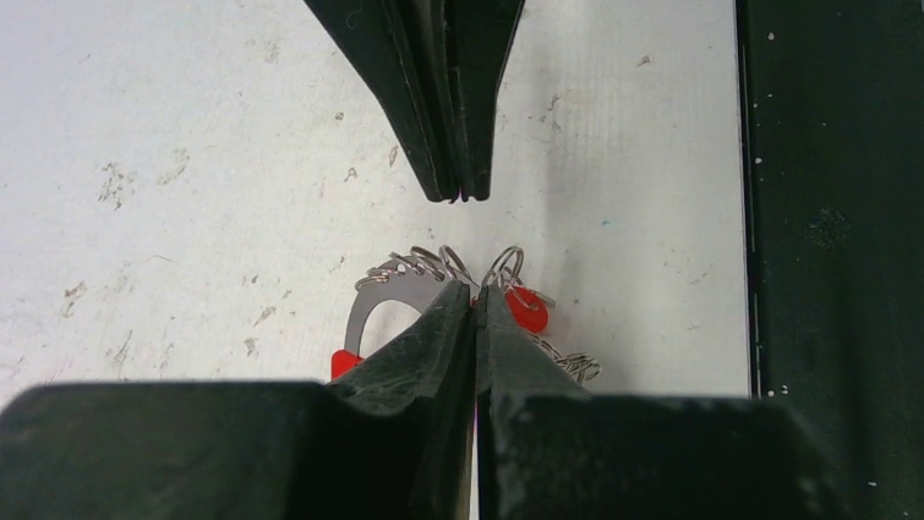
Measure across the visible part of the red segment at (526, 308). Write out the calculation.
Real size ≈ 1.9 cm
Opposite edges: (510, 290), (543, 328)
Apparent size = sqrt((543 - 510)^2 + (328 - 290)^2) = 50 px
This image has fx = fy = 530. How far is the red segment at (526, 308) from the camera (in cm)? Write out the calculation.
Distance from the camera = focal length * real size / apparent size = 530 * 1.9 / 50 = 20.1 cm
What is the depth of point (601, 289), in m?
0.21
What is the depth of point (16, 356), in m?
0.30
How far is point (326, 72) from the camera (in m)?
0.29
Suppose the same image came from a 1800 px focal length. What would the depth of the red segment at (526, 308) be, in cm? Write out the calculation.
Distance from the camera = focal length * real size / apparent size = 1800 * 1.9 / 50 = 68.4 cm
